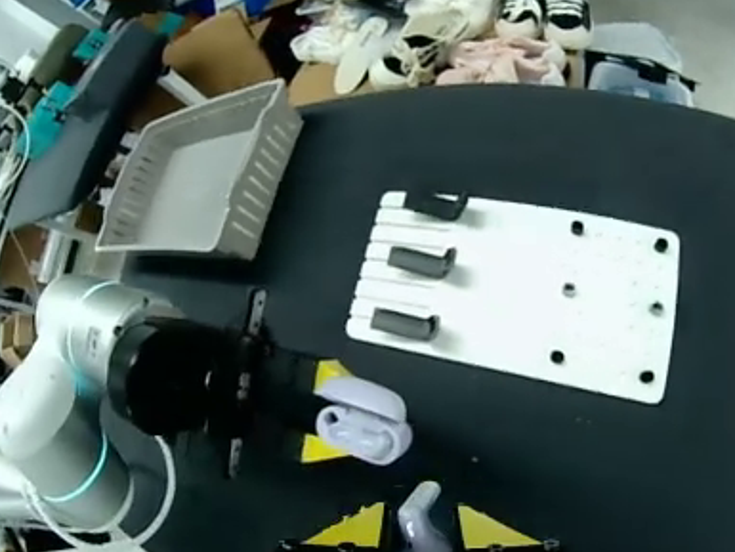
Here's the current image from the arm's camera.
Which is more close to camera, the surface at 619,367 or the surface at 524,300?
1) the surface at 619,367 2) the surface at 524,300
1
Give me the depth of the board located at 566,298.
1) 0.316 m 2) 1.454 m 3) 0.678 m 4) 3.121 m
1
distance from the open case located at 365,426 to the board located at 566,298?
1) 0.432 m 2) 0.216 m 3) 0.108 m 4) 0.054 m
2
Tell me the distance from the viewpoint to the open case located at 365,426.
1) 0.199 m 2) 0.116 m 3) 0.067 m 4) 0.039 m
1
